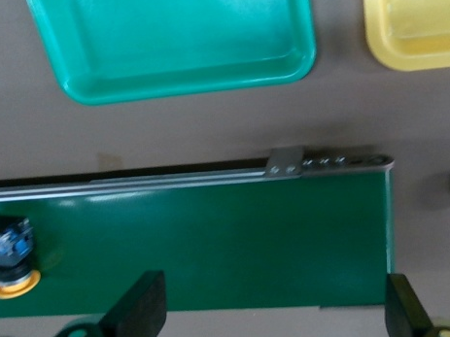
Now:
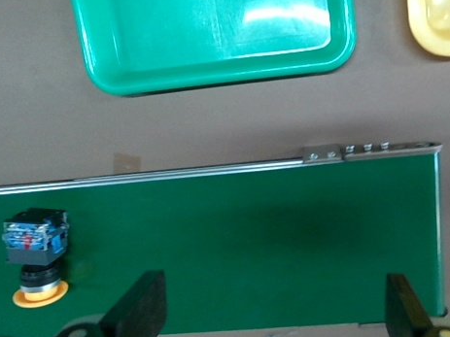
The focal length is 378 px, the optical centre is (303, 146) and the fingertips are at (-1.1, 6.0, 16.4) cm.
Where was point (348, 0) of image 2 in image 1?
[306, 15]
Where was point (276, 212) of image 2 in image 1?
[241, 218]
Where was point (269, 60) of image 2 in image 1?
[233, 71]
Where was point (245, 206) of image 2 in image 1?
[212, 213]
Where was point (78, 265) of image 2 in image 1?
[47, 257]
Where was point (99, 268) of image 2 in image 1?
[67, 260]
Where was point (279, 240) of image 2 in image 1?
[245, 240]
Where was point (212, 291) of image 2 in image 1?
[186, 280]
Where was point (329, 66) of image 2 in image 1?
[291, 78]
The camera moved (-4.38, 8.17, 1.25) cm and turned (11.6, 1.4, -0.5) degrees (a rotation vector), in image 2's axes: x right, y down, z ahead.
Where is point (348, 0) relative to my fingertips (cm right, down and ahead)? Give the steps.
Match in image 1: (306, 15)
Lens distortion: small
With the camera's turn undone = (306, 15) rotated by (-11.6, -1.4, 0.5) degrees = (298, 96)
Parallax in y = 96 − 0 = 96 px
Pixels from centre = 96 − 146 = -50 px
Depth = (focal length × move down − pixels from centre × move ahead) / parallax = (378 × 8.17 − (-50) × 1.25) / 96 = (3088.26 − (-62.5)) / 96 = 3150.76 / 96 = 32.8 cm
Right of the camera = (x − centre x) × depth / focal length = (348 − 303) × 32.8 / 378 = 3.9 cm
Down from the camera = (y − centre y) × depth / focal length = (0 − 146) × 32.8 / 378 = -12.7 cm
From the fingertips = (right, down, depth) − fingertips = (3.9, -12.7, 32.8) − (-1.1, 6.0, 16.4) = (5.0, -18.7, 16.4) cm
Would closing now pinch that exact spot? no
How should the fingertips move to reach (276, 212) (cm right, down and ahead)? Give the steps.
Match in image 1: (241, 218)
Lens distortion: small
With the camera's turn undone = (241, 218) rotated by (-11.6, -1.4, 0.5) degrees = (226, 302)
Parallax in y = 302 − 212 = 90 px
Pixels from centre = 302 − 146 = 156 px
Depth = (focal length × move down − pixels from centre × move ahead) / parallax = (378 × 8.17 − 156 × 1.25) / 90 = (3088.26 − 195) / 90 = 2893.26 / 90 = 32.1 cm
Right of the camera = (x − centre x) × depth / focal length = (276 − 303) × 32.1 / 378 = -2.3 cm
Down from the camera = (y − centre y) × depth / focal length = (212 − 146) × 32.1 / 378 = 5.6 cm
From the fingertips = (right, down, depth) − fingertips = (-2.3, 5.6, 32.1) − (-1.1, 6.0, 16.4) = (-1.2, -0.4, 15.7) cm
Would closing now pinch that exact spot? no
